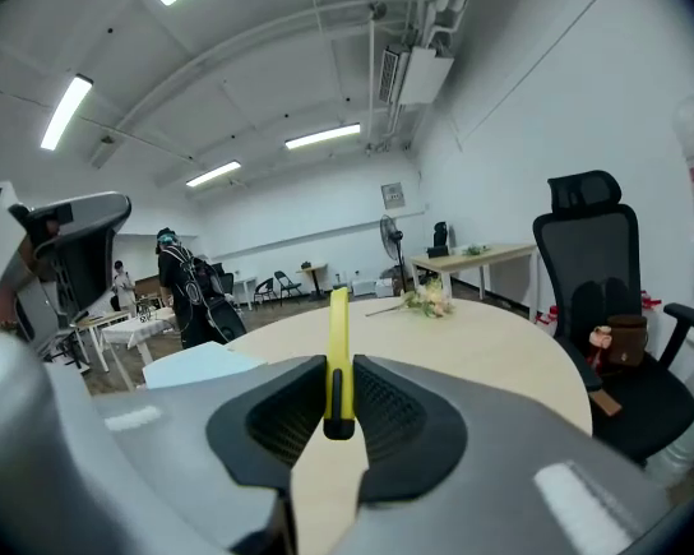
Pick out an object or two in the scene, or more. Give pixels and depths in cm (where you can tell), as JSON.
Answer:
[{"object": "yellow utility knife", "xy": [337, 354]}, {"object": "round table", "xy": [493, 354], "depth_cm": 34.9}]

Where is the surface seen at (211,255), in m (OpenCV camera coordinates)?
(-3.832, -0.551, 4.694)

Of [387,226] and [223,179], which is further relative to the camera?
[223,179]

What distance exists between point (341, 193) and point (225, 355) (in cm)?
441.7

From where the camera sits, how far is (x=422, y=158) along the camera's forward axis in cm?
351.6

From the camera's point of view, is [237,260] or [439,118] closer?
[439,118]

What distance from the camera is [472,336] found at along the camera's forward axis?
0.442 metres

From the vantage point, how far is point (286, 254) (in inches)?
183.93

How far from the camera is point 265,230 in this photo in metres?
4.502

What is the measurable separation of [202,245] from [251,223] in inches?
64.31

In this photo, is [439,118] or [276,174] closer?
[439,118]

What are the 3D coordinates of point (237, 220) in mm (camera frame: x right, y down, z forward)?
(-2856, -1466, 4444)

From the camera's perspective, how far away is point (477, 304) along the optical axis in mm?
620

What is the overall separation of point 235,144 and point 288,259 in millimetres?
2873

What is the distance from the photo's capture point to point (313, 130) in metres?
3.102

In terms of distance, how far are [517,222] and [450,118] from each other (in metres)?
1.827

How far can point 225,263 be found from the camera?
4750mm

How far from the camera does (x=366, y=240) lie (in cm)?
455.6
